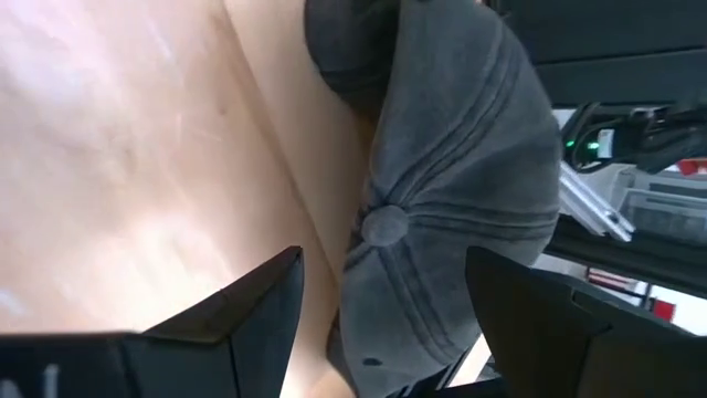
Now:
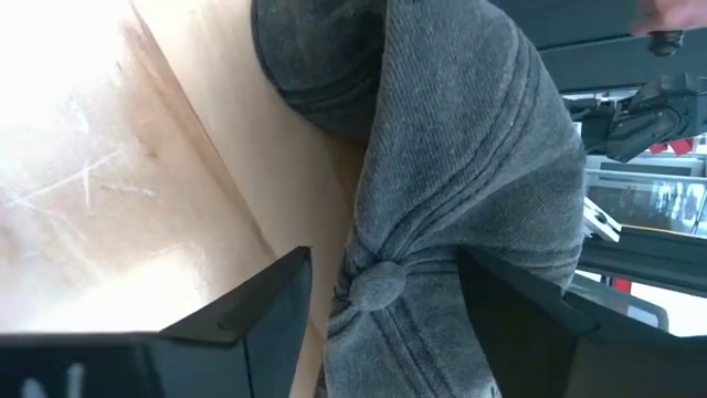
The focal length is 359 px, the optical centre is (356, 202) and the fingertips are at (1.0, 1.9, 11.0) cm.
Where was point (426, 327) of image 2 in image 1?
[426, 272]
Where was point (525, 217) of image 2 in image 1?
[509, 183]
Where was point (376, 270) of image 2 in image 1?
[383, 210]
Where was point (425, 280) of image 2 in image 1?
[426, 231]
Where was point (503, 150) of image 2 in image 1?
[487, 119]
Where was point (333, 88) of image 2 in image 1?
[361, 72]
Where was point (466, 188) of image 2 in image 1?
[458, 148]
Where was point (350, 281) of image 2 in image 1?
[363, 218]
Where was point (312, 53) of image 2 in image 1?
[347, 42]
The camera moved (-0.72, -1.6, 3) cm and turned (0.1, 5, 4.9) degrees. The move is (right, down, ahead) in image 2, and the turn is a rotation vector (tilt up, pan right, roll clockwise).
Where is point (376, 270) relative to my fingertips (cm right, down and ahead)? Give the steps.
Same point in image 1: (383, 210)
Lens distortion: small
Corrected for the turn = (383, 210) rotated by (-0.1, -5, -4.9) degrees = (352, 210)
Shift in y = 210 - 270 = -60 px
Pixels from centre = 210 - 202 = 8 px
Depth = (focal length · move down - pixels from centre · move ahead) / shift = (359 · (-1.6) - 8 · 3) / (-60) = (-574.4 - 24) / (-60) = -598.4 / (-60) = 10.0 cm
Right of the camera = (x - centre x) · depth / focal length = (376 - 356) · 10.0 / 359 = 0.6 cm
Down from the camera = (y - centre y) · depth / focal length = (270 - 202) · 10.0 / 359 = 1.9 cm
Offset = (right, down, depth) - fingertips = (0.6, 1.9, 10.0) - (1.0, 1.9, 11.0) = (-0.4, 0.0, -1.0) cm
Between the fingers? yes
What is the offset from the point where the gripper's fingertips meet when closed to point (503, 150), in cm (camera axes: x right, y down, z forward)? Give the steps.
Same point in image 1: (487, 119)
Lens distortion: small
Corrected for the turn = (487, 119) rotated by (-0.1, -5, -4.9) degrees = (445, 113)
Shift in x = 445 - 503 = -58 px
Pixels from centre = 445 - 356 = 89 px
Depth = (focal length · move right - pixels from centre · move ahead) / shift = (359 · (-0.72) - 89 · 3) / (-58) = (-258.48 - 267) / (-58) = -525.48 / (-58) = 9.1 cm
Right of the camera = (x - centre x) · depth / focal length = (503 - 356) · 9.1 / 359 = 3.7 cm
Down from the camera = (y - centre y) · depth / focal length = (150 - 202) · 9.1 / 359 = -1.3 cm
Offset = (right, down, depth) - fingertips = (3.7, -1.3, 9.1) - (1.0, 1.9, 11.0) = (2.7, -3.2, -1.9) cm
Between the fingers? no
